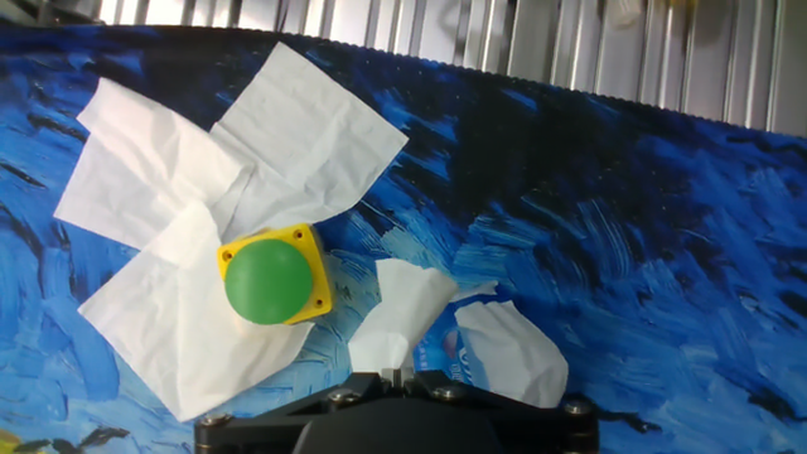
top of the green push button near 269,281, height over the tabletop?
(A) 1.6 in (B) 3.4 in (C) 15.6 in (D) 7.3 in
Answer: (B) 3.4 in
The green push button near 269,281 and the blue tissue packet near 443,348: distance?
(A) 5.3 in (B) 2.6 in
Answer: (A) 5.3 in
